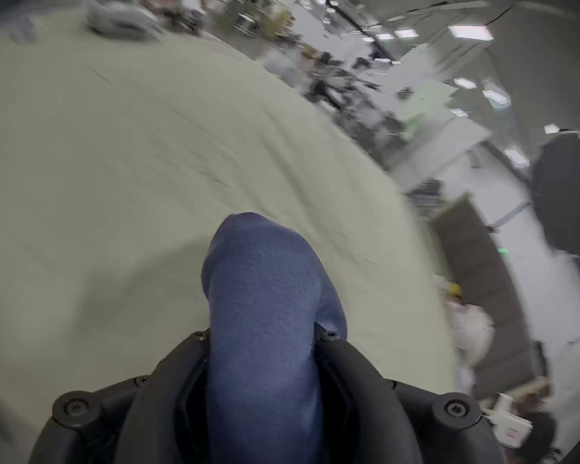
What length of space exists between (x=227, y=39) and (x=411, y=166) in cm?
395.4

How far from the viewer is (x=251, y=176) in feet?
1.073

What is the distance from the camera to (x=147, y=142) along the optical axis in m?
0.229

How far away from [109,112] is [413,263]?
803 millimetres

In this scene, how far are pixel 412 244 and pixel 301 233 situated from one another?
57.9 centimetres

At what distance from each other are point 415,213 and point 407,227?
1.183 ft

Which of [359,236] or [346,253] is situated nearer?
[346,253]

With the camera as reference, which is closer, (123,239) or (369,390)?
(369,390)

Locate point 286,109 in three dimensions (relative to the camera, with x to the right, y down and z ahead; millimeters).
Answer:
(-6, -386, 624)

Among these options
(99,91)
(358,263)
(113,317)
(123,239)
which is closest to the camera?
(113,317)

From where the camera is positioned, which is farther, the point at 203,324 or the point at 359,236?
the point at 359,236

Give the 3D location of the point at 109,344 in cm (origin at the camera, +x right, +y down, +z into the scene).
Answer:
(-13.5, 8.8, 11.6)

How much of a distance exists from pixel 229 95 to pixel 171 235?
0.407m

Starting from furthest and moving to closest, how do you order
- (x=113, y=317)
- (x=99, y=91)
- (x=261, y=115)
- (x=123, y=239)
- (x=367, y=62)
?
(x=367, y=62), (x=261, y=115), (x=99, y=91), (x=123, y=239), (x=113, y=317)

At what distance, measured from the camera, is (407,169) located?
10.877ft

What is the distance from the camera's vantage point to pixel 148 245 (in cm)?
17.7

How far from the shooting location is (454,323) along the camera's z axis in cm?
66.7

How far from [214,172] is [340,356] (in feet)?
0.886

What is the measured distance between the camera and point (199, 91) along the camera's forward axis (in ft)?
1.216

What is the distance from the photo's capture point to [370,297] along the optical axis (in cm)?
36.4

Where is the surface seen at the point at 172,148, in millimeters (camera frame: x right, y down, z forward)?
(-155, -112, 252)

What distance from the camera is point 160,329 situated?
14.9 cm

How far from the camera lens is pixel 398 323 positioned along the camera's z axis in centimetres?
38.8
